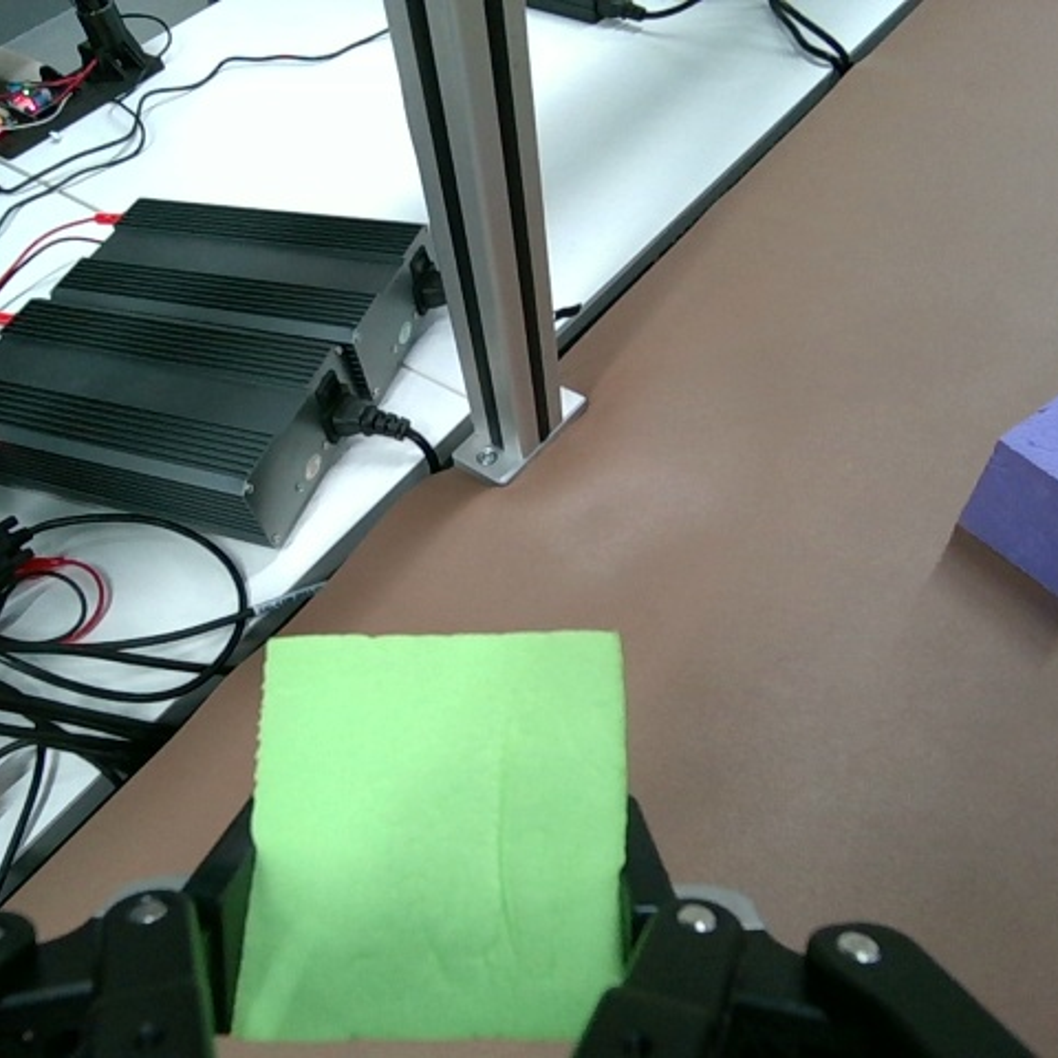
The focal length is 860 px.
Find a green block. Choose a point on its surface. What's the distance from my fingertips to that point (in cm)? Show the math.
Where the fingertips would meet: pixel (444, 861), depth ≈ 16.4 cm
Green block: pixel (444, 787), depth ≈ 13.3 cm
Ahead = object depth - fingertip depth = 13.3 - 16.4 = -3.1 cm
Right of the fingertips ≈ 0.2 cm
Down from the fingertips ≈ -2.3 cm
Straight-line distance = sqrt(ahead^2 + right^2 + down^2) = sqrt((-3.1)^2 + 0.2^2 + (-2.3)^2) = 3.9 cm
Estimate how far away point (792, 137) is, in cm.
66.1
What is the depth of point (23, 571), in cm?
50.5
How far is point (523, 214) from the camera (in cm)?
38.2
